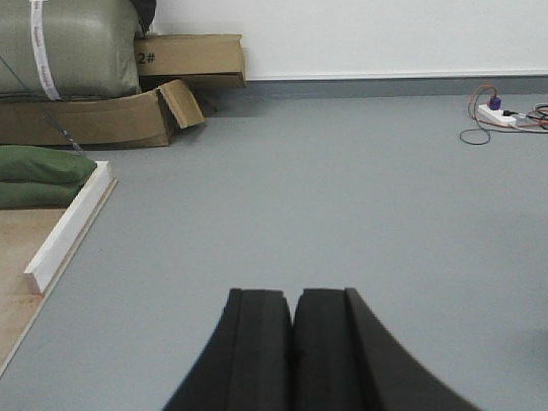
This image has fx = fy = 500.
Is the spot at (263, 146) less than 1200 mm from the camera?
Nope
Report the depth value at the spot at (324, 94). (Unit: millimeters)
Roughly 2691 mm
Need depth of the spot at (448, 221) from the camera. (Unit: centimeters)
Roughly 170.6 cm
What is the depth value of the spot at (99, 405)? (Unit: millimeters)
Roughly 1166 mm
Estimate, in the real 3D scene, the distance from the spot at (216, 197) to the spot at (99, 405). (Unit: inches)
Roughly 34.8 in
